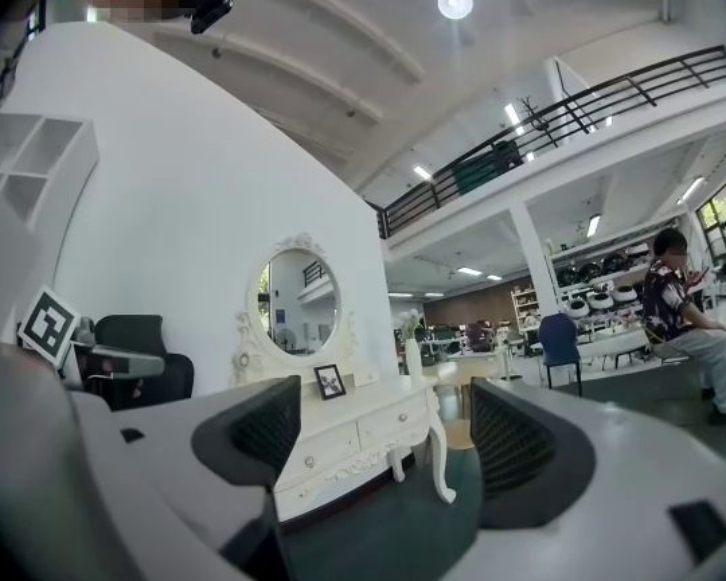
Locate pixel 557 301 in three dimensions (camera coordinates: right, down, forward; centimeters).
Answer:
(232.1, 15.9, 181.7)

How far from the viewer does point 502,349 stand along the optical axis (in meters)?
2.751

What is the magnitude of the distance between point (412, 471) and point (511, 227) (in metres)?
3.912

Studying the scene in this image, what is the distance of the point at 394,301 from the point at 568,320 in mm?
3905

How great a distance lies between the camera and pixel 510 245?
384.0 cm

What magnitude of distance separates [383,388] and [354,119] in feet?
18.241

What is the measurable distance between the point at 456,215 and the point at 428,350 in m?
4.133

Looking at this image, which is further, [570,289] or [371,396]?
[570,289]

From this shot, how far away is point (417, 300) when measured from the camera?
5745mm

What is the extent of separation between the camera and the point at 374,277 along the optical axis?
4.809 ft

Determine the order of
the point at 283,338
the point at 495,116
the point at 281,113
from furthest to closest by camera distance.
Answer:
the point at 281,113, the point at 495,116, the point at 283,338

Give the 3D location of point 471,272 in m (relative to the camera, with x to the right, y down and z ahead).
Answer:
(2.904, -0.481, 4.982)

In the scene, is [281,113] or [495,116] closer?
[495,116]

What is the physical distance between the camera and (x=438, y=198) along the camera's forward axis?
3.386 meters

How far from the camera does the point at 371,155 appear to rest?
445.7 cm

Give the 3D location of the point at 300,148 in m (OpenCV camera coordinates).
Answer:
(-0.488, -1.055, 1.312)

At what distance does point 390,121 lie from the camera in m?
3.919

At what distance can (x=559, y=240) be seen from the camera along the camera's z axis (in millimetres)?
3183

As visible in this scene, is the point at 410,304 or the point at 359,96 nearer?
the point at 359,96

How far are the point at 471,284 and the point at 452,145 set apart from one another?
390.1cm

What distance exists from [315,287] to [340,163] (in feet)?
17.170

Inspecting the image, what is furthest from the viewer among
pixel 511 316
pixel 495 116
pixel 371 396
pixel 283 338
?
pixel 511 316

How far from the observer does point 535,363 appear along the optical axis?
347.8 cm
